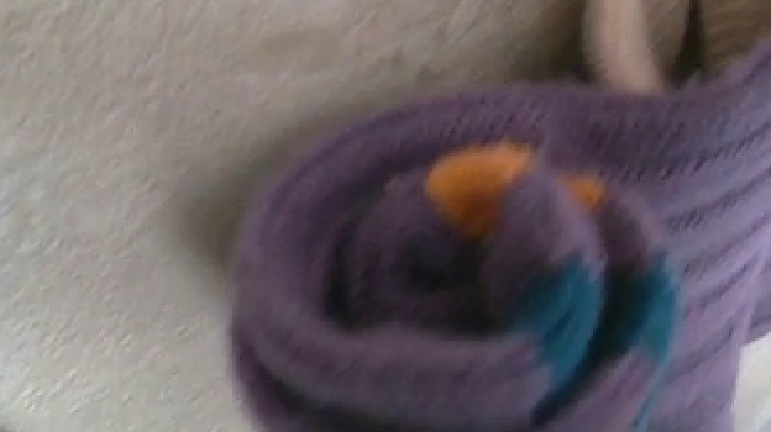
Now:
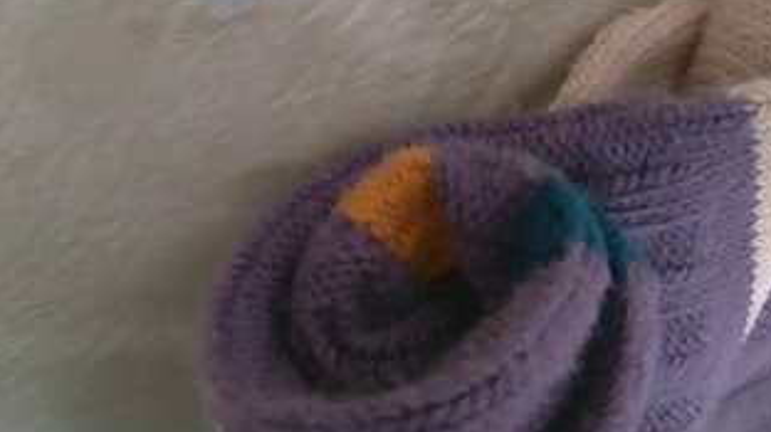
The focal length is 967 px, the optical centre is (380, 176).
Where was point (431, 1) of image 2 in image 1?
out of view
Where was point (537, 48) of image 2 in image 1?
out of view
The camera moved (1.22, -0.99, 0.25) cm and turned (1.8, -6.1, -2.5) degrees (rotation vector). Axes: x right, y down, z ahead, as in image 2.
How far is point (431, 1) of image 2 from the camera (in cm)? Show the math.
Same point in image 1: out of view, so can't triangulate
Estimated depth ~ 8.8 cm
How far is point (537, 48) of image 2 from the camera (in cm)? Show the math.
Same point in image 1: out of view, so can't triangulate
Estimated depth ~ 9.8 cm
